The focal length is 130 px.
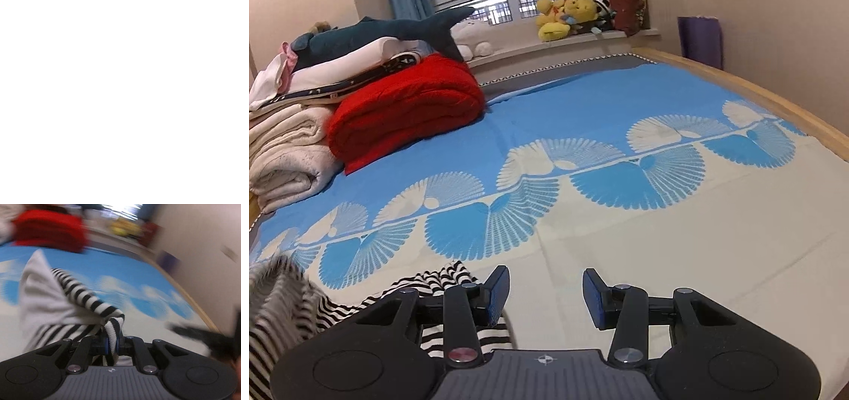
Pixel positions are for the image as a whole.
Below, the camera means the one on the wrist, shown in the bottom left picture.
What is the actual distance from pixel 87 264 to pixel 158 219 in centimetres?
151.6

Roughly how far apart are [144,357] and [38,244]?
94.1 centimetres

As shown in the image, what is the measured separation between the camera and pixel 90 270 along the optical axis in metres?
0.728

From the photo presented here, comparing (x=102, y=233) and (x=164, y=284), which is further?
(x=102, y=233)

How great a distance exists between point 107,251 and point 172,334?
2.983 ft

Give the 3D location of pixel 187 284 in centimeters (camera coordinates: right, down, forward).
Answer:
(80.6, -20.6, 139.6)

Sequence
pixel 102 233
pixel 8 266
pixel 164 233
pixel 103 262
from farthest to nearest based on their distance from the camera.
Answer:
pixel 164 233 > pixel 102 233 > pixel 103 262 > pixel 8 266

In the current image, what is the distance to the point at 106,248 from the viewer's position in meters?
1.217

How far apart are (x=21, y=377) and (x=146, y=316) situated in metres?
0.588

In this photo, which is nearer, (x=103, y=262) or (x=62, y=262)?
(x=62, y=262)

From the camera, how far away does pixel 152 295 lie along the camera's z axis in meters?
0.810

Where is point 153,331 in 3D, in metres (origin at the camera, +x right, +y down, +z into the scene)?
(0.146, 0.126, 0.540)

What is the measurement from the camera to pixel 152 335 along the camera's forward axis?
51.2 cm

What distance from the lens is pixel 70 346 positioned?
87 millimetres

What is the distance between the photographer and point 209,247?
1093 mm

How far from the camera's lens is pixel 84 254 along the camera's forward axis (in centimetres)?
89.7

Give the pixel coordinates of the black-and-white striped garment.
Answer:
(88, 298)

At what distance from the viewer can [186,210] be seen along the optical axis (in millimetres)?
1258
